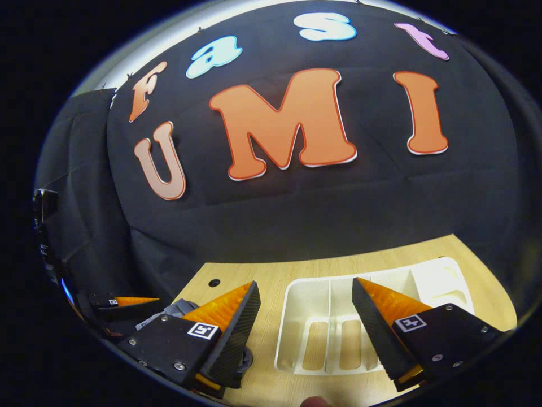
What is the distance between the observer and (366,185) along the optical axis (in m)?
0.45

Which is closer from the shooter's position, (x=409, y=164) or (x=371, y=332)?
(x=371, y=332)

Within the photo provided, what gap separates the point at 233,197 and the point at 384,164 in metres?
0.45

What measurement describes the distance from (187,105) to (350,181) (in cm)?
56.3

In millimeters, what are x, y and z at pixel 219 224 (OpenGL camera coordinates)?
(-187, -83, -643)

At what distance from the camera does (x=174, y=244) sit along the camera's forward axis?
788 millimetres

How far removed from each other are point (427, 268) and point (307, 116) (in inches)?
18.01

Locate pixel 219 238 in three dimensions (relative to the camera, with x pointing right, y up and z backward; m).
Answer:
(-0.204, -0.150, -0.682)

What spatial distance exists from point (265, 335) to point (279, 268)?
316 millimetres

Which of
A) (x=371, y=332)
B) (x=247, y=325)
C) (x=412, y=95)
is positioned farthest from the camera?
(x=412, y=95)

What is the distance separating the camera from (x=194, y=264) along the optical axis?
830mm

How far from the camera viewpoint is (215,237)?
0.69 meters

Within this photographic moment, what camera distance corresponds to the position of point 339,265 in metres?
0.56

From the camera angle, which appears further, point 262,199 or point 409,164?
point 262,199

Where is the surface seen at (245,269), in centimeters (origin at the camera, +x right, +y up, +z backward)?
(-10.8, -29.7, -68.9)

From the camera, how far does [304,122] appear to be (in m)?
0.40

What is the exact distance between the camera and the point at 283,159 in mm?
465

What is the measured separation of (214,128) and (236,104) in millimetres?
98

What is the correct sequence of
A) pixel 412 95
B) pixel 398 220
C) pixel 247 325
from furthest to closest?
pixel 398 220 → pixel 412 95 → pixel 247 325

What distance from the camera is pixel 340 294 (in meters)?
0.30

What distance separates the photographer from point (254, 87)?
38.8cm

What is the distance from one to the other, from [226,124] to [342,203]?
41.7 cm

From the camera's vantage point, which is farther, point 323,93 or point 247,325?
point 323,93
